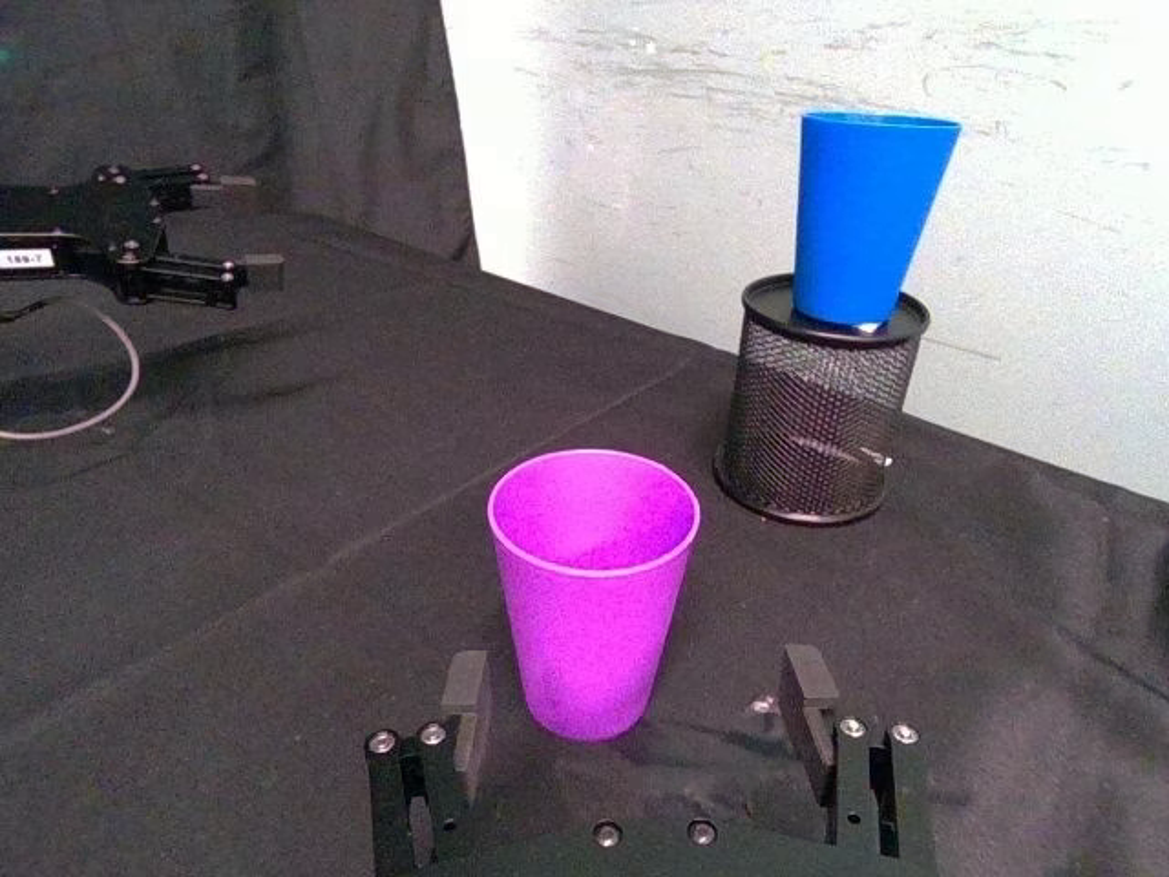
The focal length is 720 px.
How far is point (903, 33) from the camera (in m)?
0.603
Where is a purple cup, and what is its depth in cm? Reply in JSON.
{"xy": [596, 585], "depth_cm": 18.8}
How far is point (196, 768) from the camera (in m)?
0.226
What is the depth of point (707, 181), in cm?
78.8
